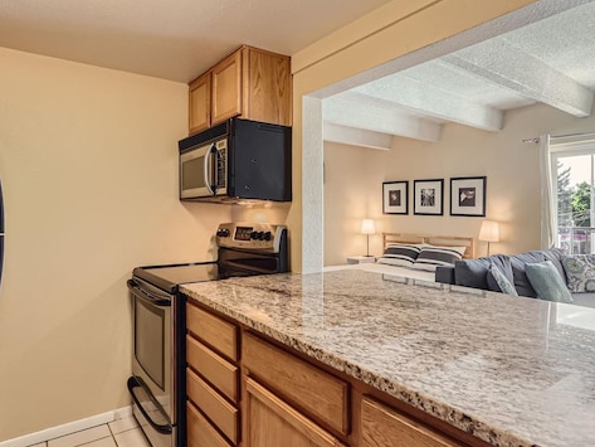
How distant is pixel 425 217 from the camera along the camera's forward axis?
5.24m

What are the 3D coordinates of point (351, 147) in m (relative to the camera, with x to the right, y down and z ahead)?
(0.81, -1.13, 5.81)

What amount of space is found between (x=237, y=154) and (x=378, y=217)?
4.19 meters

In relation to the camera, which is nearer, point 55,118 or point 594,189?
point 55,118

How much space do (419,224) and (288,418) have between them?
4537 mm

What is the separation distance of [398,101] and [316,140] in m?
1.59

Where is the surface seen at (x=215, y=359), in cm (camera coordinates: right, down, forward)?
(-32, 53, 155)

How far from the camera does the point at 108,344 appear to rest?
2322 mm

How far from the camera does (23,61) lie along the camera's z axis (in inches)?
80.5

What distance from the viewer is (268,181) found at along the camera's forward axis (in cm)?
207

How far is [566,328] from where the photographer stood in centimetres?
116

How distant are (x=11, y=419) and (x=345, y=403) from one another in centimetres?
202

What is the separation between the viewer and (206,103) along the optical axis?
2300 mm

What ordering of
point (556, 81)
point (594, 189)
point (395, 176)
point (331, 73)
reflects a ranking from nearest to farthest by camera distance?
point (331, 73), point (556, 81), point (594, 189), point (395, 176)

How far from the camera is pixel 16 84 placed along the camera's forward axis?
6.68 feet

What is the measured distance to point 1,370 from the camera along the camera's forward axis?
2039 millimetres

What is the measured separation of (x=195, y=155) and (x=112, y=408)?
61.2 inches

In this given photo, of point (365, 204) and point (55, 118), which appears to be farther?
point (365, 204)

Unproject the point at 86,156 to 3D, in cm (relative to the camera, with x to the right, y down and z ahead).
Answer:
(-120, -38, 224)

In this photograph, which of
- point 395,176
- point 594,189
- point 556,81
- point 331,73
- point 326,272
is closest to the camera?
point 331,73

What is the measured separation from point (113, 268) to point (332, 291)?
1394 mm

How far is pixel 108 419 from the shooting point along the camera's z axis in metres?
2.31
